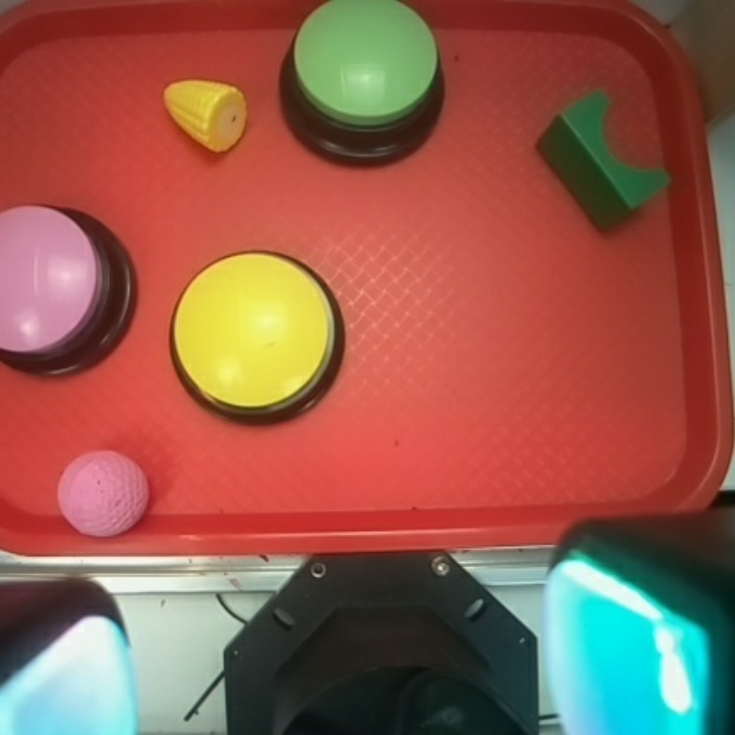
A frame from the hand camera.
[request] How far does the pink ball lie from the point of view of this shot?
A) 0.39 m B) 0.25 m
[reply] B
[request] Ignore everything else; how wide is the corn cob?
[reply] 0.04 m
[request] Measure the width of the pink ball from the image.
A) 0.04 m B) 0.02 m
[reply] A
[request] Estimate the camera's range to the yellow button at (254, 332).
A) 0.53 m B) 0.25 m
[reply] B
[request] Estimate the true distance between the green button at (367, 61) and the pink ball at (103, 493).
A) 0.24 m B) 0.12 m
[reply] A
